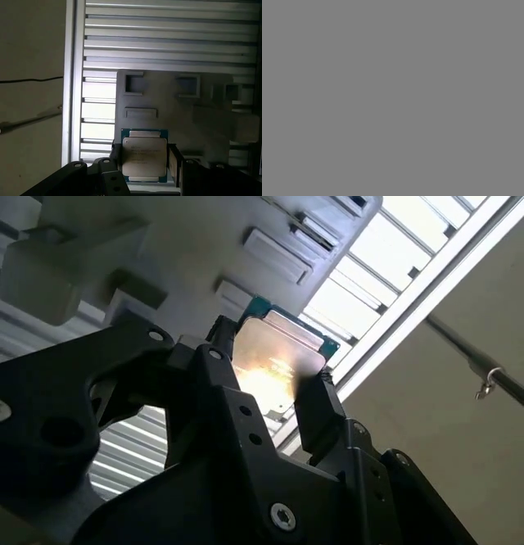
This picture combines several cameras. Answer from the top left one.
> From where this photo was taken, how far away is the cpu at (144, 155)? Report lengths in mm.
I'd estimate 154 mm.
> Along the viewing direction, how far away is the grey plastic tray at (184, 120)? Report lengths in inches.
Around 11.9 in.
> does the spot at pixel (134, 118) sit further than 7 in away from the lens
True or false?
True.
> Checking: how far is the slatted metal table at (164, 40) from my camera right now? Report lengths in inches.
I'd estimate 12.0 in.
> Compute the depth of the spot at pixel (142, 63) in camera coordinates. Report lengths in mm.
307 mm from the camera.
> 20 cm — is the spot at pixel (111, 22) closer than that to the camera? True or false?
False.
